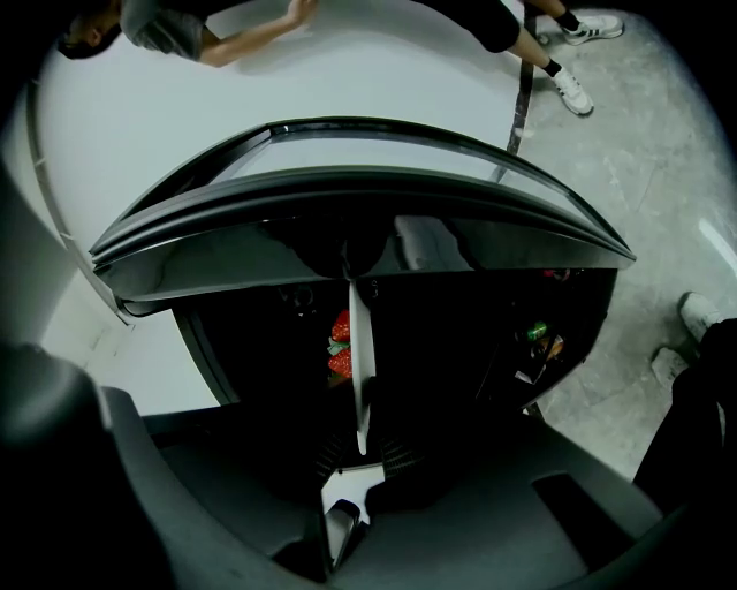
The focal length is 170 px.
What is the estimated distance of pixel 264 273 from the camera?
0.065m

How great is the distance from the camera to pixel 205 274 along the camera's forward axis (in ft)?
0.196

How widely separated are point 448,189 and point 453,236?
20 mm

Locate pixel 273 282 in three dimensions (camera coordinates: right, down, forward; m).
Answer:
(-0.041, -0.004, 0.070)

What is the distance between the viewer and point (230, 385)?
5.17 inches

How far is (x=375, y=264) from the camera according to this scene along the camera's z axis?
0.277 ft

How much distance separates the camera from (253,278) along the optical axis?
0.066 metres

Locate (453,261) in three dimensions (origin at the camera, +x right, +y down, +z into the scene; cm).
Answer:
(4.0, -1.5, 7.6)

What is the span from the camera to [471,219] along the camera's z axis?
0.062 m

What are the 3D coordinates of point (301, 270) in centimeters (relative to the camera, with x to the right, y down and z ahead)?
(-2.7, -0.9, 6.7)

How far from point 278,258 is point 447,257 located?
0.236 ft

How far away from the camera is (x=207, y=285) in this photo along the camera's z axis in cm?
6.3

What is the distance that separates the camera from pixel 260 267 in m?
0.063

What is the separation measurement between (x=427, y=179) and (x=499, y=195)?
0.035 meters

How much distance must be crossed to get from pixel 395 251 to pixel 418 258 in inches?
0.45

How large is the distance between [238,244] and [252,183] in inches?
0.91

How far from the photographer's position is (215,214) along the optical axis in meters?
0.044

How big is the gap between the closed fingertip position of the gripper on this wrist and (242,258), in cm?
9.2

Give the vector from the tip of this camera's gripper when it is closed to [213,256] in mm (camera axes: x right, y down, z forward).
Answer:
(-55, -68, -51)

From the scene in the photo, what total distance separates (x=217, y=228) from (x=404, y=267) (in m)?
0.084
